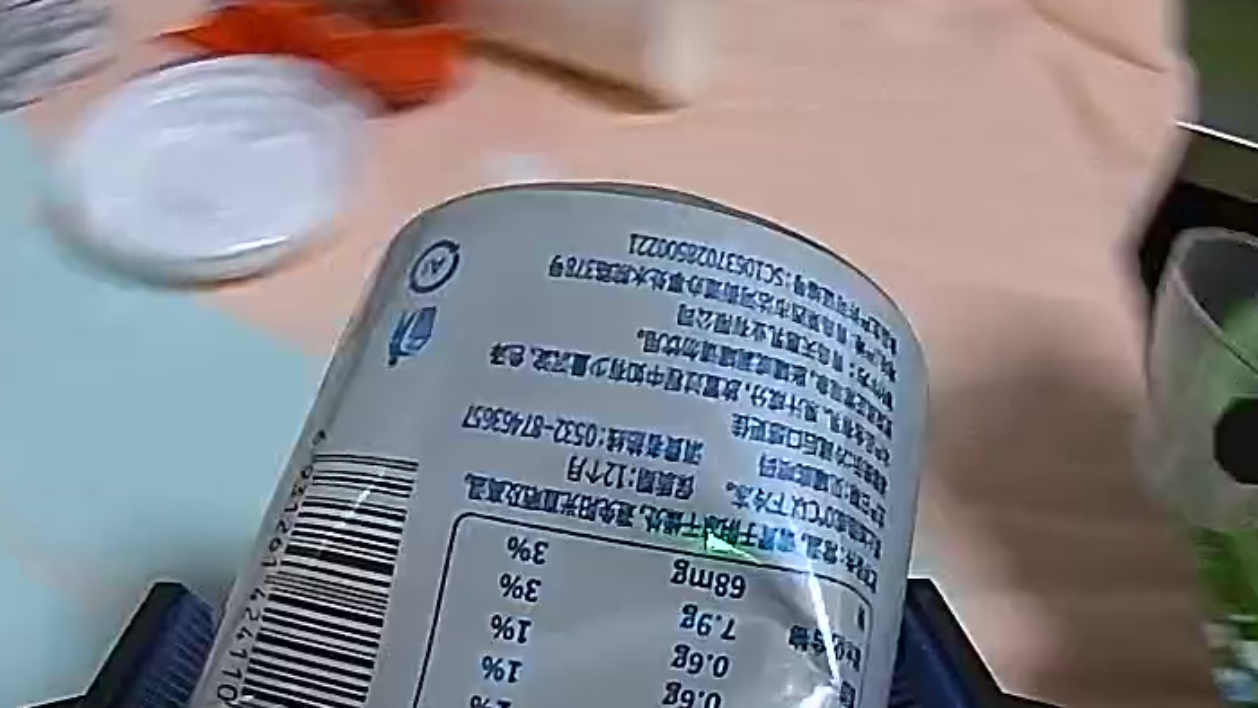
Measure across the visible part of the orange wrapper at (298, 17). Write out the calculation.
Physical size ~ 8.7 cm
Edges: (203, 11), (462, 30)
Size in pixels = sqrt((462 - 203)**2 + (30 - 11)**2) = 260 px
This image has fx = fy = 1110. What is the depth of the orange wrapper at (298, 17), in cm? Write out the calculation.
Depth = focal length * physical size / size in pixels = 1110 * 8.7 / 260 = 37.1 cm
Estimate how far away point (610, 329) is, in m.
0.095
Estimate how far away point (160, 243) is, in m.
0.303
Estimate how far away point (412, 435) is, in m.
0.093
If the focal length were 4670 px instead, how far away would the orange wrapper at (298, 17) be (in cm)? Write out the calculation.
Depth = focal length * physical size / size in pixels = 4670 * 8.7 / 260 = 156.3 cm
